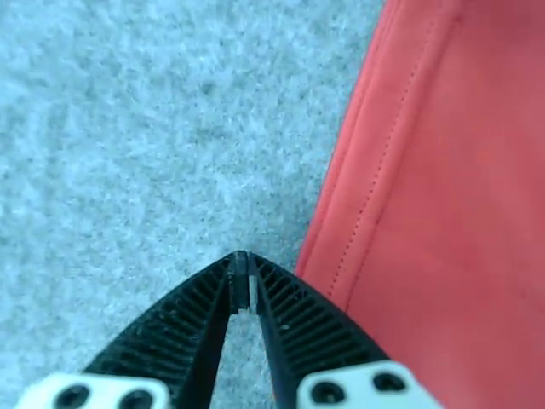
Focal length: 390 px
* **depth of pixel (323, 48):** 11.7 centimetres
* **range pixel (286, 232) to pixel (429, 94):** 6.1 centimetres
* **distance from camera to pixel (136, 93):** 11.6 centimetres
